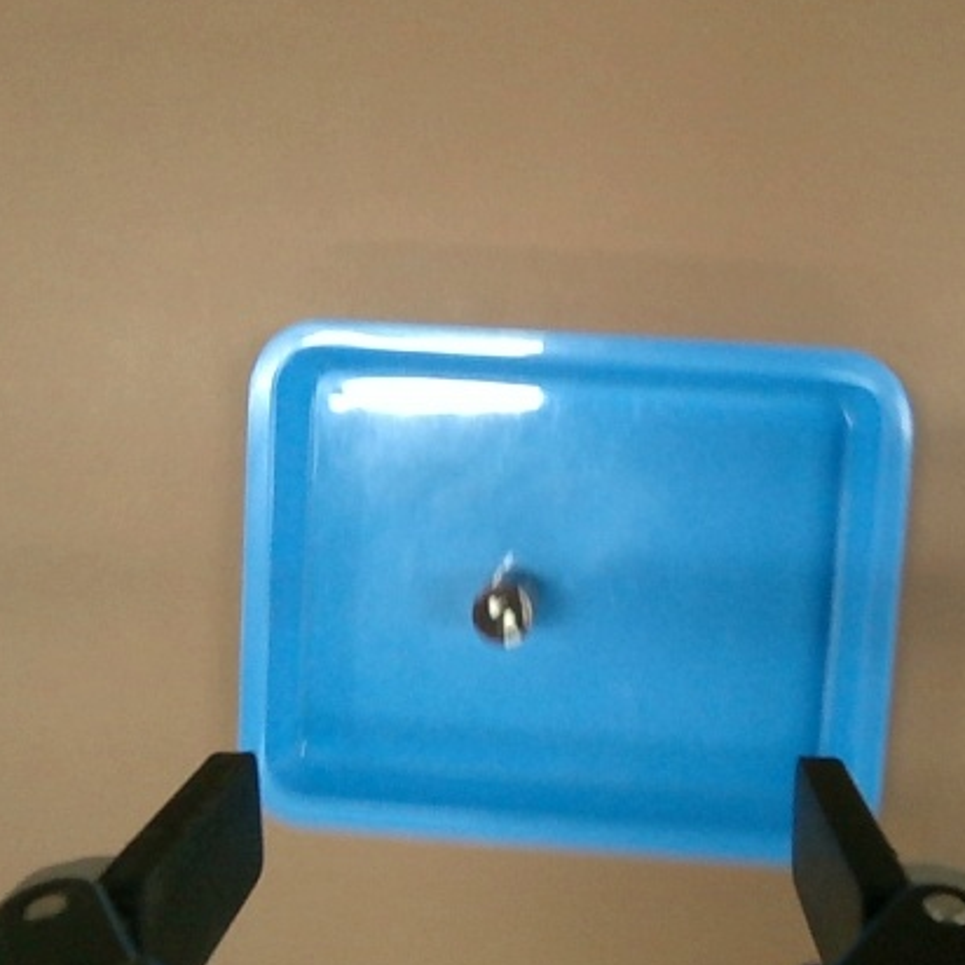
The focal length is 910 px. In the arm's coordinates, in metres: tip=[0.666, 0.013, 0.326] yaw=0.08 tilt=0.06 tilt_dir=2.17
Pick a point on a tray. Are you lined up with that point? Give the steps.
Tray: pixel (577, 343)
Going straight down, the gripper lands at: (585, 559)
Gap right in the picture ≈ 0.000 m
Gap up in the picture ≈ 0.112 m
Picture right, in the arm's axes = (cos(yaw), sin(yaw)) = (cos(0.08), sin(0.08)) = (0.997, 0.080)
Picture up, in the arm's axes = (-sin(yaw), cos(yaw)) = (-0.080, 0.997)
Move = gap right × picture right + gap up × picture up = 0.000 × (0.997, 0.080) + 0.112 × (-0.080, 0.997) = (-0.009, 0.112) m
Goal = tip + move = (0.666, 0.013) + (-0.009, 0.112) = (0.657, 0.125) m
Length of the move = √((-0.009)² + 0.112²) = 0.112 m
Lined up (within 0.02 m)? 0.112 ≥ 0.02, so no
